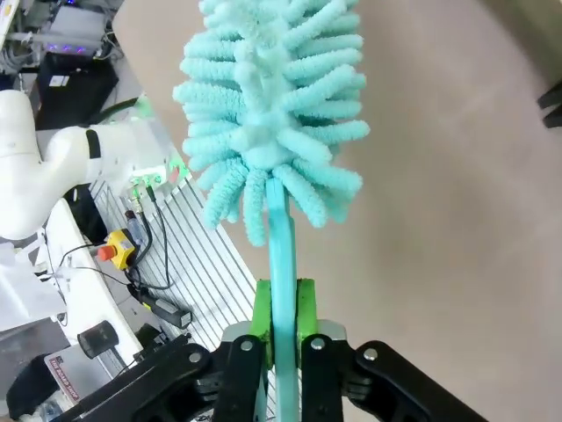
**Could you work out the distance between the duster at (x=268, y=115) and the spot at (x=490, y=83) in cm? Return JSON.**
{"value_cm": 29.6}

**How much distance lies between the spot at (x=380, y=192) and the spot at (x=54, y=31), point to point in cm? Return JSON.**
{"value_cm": 235.5}

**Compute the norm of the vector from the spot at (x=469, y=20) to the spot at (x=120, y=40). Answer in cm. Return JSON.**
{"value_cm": 58.3}

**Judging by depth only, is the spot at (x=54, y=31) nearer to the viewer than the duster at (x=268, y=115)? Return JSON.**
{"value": false}

